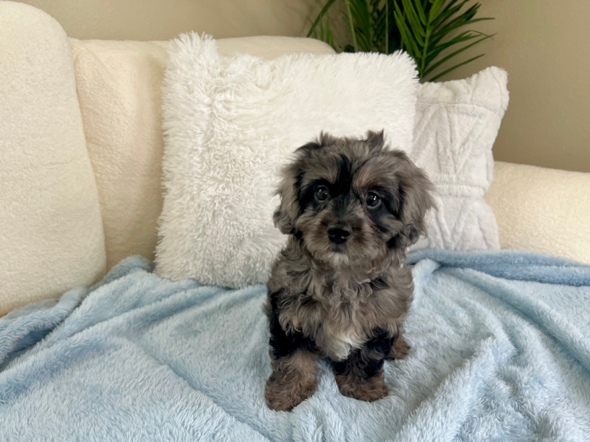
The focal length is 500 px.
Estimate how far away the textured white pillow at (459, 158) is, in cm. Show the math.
Edge pixels: (486, 67), (474, 250)
Actual size ≈ 27.5 cm
Size in the image = √((486 - 474)² + (250 - 67)²) = 183 px
Depth = focal length · actual size / size in the image = 500 · 27.5 / 183 = 75.1 cm
